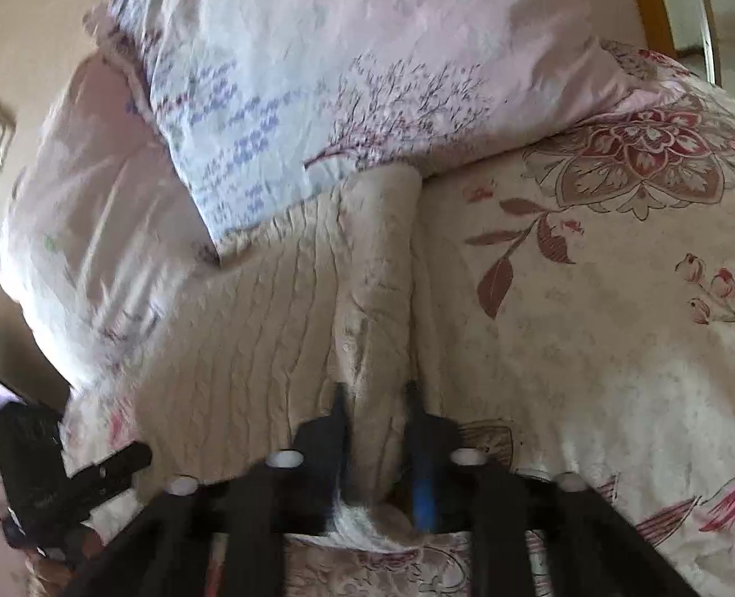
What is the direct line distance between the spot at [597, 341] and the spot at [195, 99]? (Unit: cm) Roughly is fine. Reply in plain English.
About 33 cm, straight-line.
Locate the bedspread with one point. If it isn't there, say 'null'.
[629, 334]
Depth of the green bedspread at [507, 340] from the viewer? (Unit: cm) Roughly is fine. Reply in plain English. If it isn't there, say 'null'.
null
